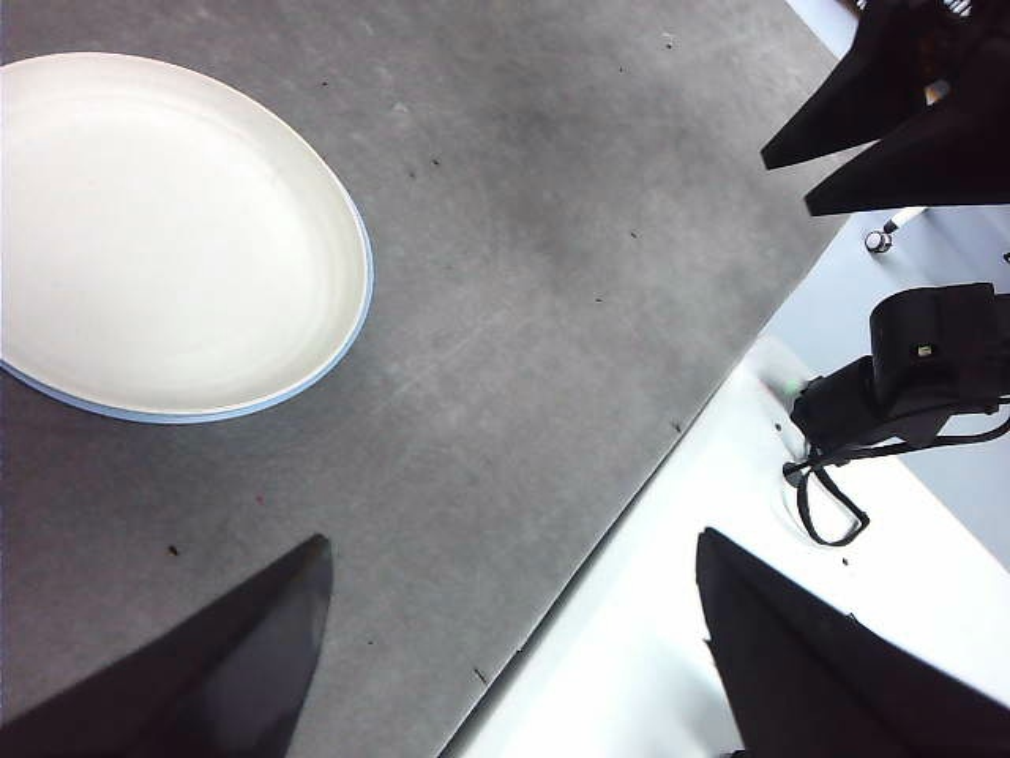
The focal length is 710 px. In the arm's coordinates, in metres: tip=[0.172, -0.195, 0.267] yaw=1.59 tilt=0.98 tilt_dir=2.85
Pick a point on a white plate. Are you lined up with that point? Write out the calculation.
White plate: pixel (187, 259)
Spot straight below the gripper: (292, 719)
Gap right in the picture ≈ -0.088 m
Gap up in the picture ≈ 0.203 m
Picture right, in the arm's axes = (cos(yaw), sin(yaw)) = (cos(1.59), sin(1.59)) = (-0.019, 1.000)
Picture up, in the arm's axes = (-sin(yaw), cos(yaw)) = (-1.000, -0.019)
Move = gap right × picture right + gap up × picture up = -0.088 × (-0.019, 1.000) + 0.203 × (-1.000, -0.019) = (-0.201, -0.092) m
Goal = tip + move = (0.172, -0.195) + (-0.201, -0.092) = (-0.029, -0.287) m
Length of the move = √((-0.201)² + (-0.092)²) = 0.221 m
Lined up (within 0.02 m)? 0.221 ≥ 0.02, so no
